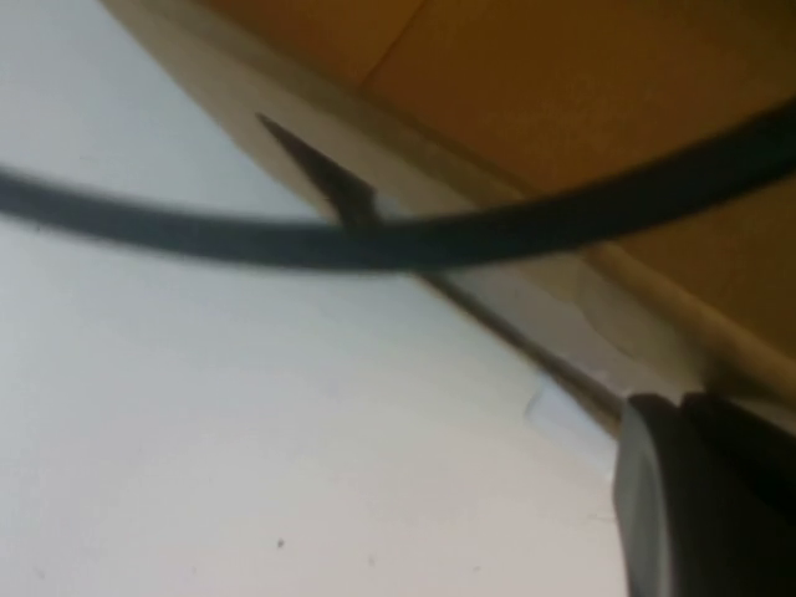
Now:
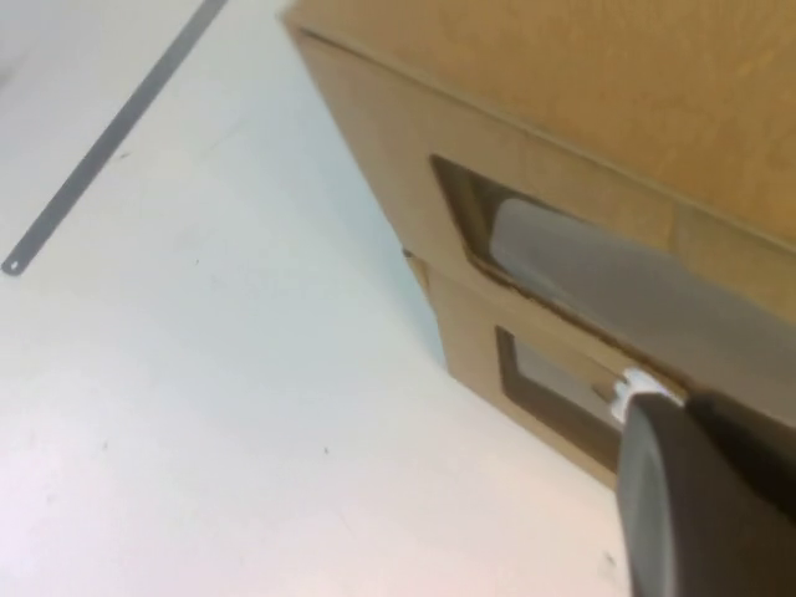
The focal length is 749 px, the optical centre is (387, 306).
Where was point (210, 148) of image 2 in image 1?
out of view
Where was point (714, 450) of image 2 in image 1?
on the gripper
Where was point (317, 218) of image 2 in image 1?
out of view
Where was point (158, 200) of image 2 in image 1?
out of view
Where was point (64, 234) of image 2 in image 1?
out of view
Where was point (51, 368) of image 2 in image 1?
out of view
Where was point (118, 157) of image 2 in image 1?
out of view
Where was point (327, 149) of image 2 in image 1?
out of view
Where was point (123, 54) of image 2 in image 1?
out of view
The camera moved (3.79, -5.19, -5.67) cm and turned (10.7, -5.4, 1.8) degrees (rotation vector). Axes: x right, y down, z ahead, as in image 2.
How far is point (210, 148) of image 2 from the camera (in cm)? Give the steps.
Same point in image 1: out of view, so can't triangulate
Depth: about 68.1 cm
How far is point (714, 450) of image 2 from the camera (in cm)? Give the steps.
Same point in image 1: it moves with the camera, so can't triangulate
Depth: about 8.9 cm
